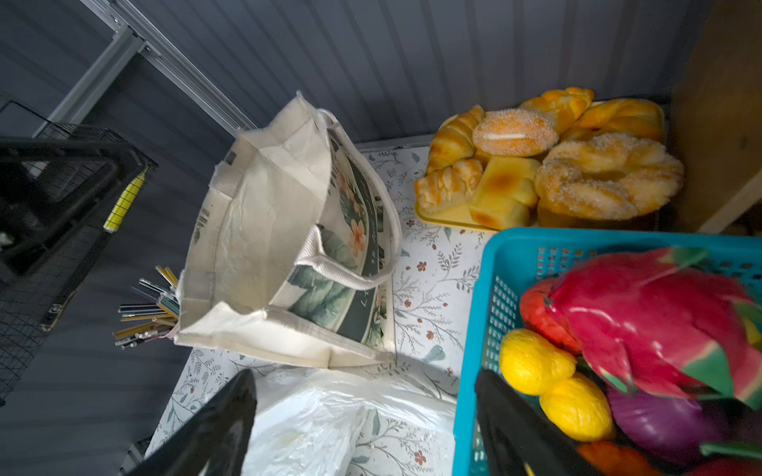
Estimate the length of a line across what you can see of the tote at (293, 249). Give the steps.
Physical size ~ 30.5 cm
Endpoints: (282, 362), (309, 103)
Apparent size = sqrt((309 - 282)**2 + (362 - 103)**2) = 260 px
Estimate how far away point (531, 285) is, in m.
0.333
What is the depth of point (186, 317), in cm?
27.4
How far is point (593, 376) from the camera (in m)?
0.283
